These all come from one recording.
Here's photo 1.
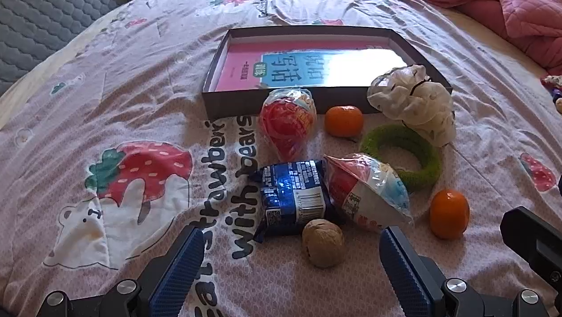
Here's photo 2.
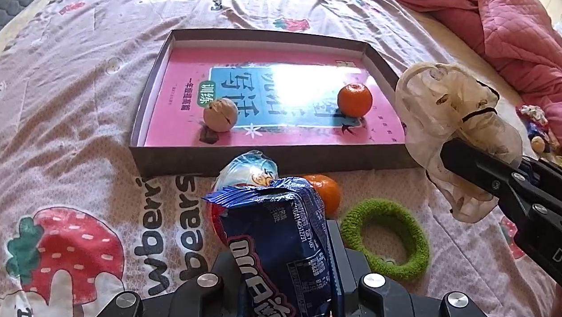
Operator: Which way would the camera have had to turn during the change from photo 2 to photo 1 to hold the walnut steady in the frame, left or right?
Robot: right
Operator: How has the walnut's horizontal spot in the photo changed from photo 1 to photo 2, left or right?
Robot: left
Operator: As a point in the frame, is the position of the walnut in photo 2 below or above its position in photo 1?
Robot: above
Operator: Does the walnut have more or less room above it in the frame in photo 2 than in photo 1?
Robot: less
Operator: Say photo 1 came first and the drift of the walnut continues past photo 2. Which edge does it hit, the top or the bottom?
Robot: the top
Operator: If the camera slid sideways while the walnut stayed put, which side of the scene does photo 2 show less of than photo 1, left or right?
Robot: left
